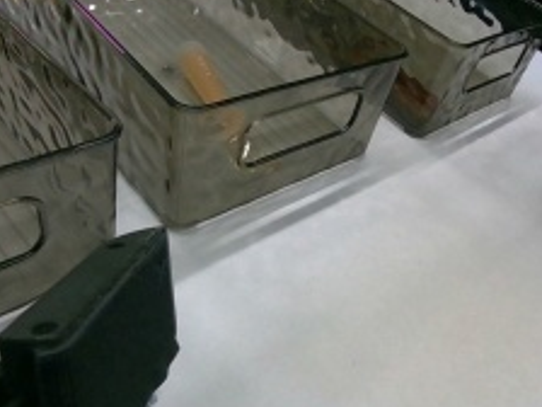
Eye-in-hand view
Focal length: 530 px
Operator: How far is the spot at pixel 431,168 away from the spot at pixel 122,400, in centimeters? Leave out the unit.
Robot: 30.9
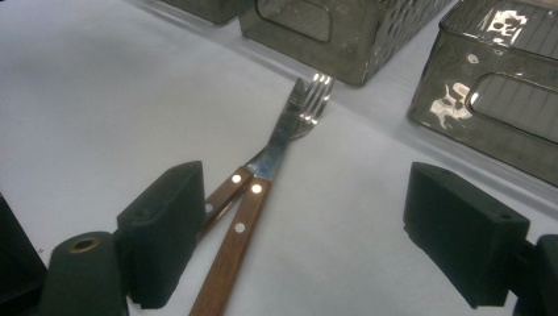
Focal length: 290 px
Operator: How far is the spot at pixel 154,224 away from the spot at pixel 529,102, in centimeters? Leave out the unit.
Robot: 28.6
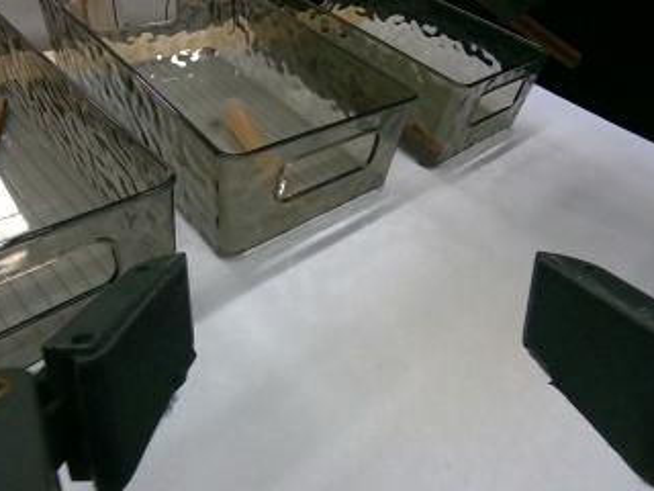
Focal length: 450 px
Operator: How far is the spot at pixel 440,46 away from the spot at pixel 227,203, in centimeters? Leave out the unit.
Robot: 35.7
